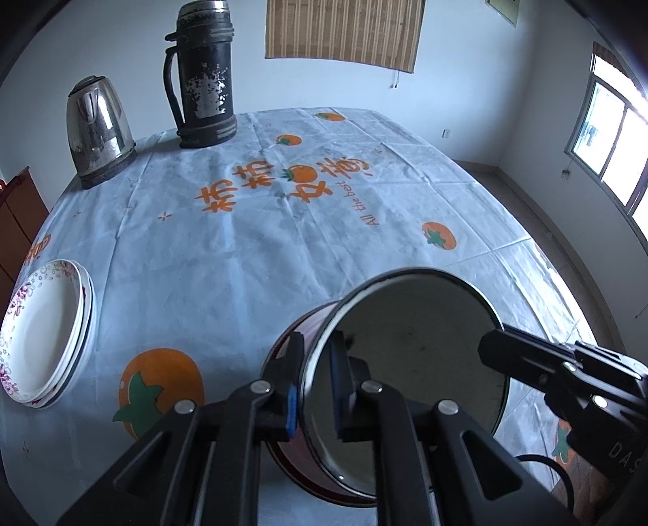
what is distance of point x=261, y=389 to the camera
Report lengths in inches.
3.0 inches
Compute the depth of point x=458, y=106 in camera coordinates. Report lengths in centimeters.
171.5 centimeters
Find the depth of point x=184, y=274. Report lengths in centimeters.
23.2 centimeters
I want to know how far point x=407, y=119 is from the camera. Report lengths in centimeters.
176.9 centimeters
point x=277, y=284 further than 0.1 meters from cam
yes
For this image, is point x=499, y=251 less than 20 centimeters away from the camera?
no
